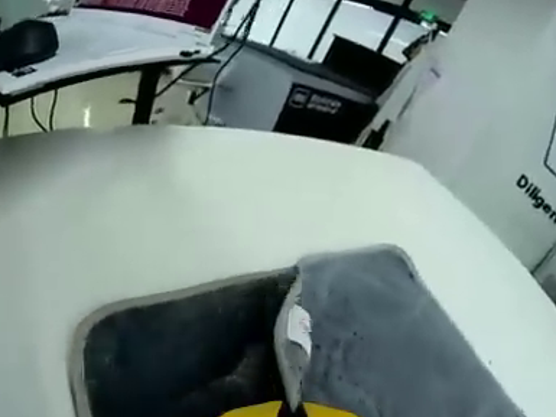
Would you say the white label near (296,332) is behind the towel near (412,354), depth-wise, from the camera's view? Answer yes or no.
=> No.
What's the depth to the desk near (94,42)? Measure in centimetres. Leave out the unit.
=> 22.2
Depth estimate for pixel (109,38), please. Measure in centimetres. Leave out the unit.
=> 24.1
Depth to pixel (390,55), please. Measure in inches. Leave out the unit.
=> 121.5
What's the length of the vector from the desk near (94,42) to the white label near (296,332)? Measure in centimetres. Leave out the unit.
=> 30.4
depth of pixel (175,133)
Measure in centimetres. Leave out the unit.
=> 42.4
